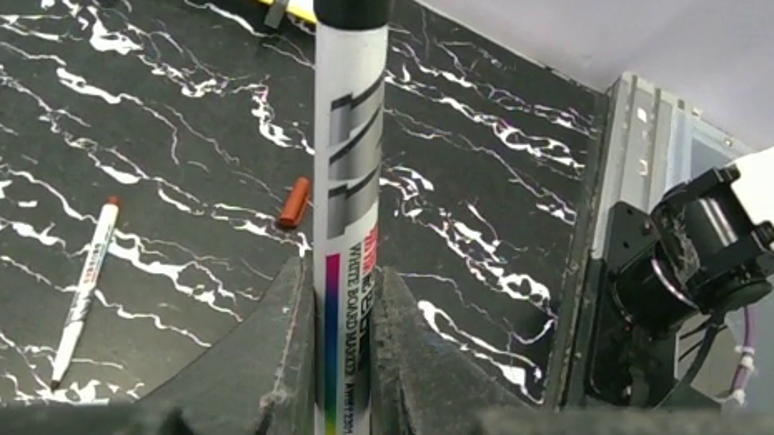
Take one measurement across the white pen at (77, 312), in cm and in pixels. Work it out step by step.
Physical size ~ 13.1 cm
Edge pixels: (53, 389), (114, 197)
Apparent size = sqrt((114 - 53)**2 + (389 - 197)**2) = 201 px
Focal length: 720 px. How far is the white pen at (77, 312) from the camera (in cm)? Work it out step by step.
Depth = focal length * physical size / apparent size = 720 * 13.1 / 201 = 46.9 cm
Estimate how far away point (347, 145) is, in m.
0.107
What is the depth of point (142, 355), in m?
0.438
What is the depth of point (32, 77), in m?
0.527
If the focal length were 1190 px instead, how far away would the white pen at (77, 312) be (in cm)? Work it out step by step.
Depth = focal length * physical size / apparent size = 1190 * 13.1 / 201 = 77.6 cm
